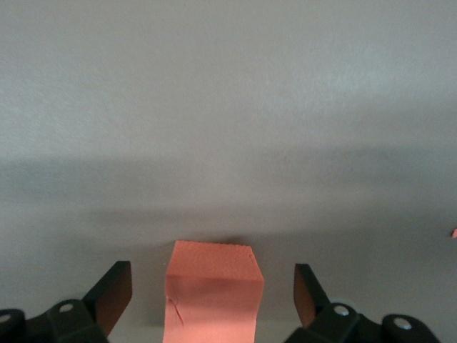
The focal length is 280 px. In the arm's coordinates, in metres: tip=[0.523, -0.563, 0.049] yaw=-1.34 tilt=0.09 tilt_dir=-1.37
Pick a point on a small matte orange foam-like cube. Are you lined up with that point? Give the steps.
Small matte orange foam-like cube: at (213, 293)
Spot straight below the gripper: (213, 279)
Offset right in the picture ≈ 0.000 m
Offset up in the picture ≈ -0.004 m
Picture right, in the arm's axes = (cos(yaw), sin(yaw)) = (cos(-1.34), sin(-1.34)) = (0.229, -0.973)
Picture up, in the arm's axes = (-sin(yaw), cos(yaw)) = (0.973, 0.229)
Move = offset right × picture right + offset up × picture up = 0.000 × (0.229, -0.973) + (-0.004) × (0.973, 0.229) = (-0.004, -0.001) m
Goal = tip + move = (0.523, -0.563) + (-0.004, -0.001) = (0.519, -0.564) m
Distance to move = √((-0.004)² + (-0.001)²) = 0.004 m
Lined up (within 0.02 m)? 0.004 < 0.02, so yes
